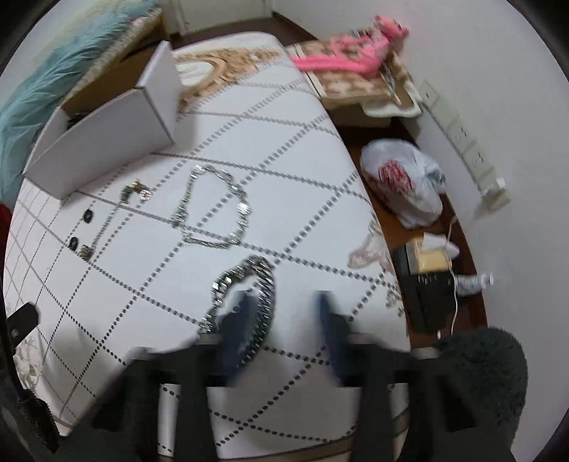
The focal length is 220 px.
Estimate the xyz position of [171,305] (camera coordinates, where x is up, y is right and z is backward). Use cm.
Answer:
(-4.2, -7.3, -12.7)

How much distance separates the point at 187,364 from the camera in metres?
0.06

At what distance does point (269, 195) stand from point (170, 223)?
75 millimetres

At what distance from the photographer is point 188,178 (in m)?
0.16

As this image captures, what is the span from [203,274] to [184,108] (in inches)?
7.17

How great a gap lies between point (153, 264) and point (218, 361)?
97 millimetres

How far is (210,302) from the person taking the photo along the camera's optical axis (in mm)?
128

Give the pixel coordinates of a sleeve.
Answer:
[484, 384]

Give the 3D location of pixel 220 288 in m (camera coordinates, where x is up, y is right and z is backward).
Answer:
(-0.029, -0.039, -0.131)

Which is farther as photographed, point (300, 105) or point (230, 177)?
point (300, 105)

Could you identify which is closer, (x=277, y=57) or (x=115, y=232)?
(x=115, y=232)

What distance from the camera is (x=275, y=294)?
12.9 cm

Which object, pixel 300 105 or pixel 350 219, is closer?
pixel 350 219

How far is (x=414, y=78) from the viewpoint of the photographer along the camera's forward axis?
47.7cm

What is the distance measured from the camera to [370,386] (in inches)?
2.17

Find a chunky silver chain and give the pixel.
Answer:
[256, 265]

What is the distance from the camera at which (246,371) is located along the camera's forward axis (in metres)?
0.12

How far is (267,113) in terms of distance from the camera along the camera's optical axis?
0.584 feet
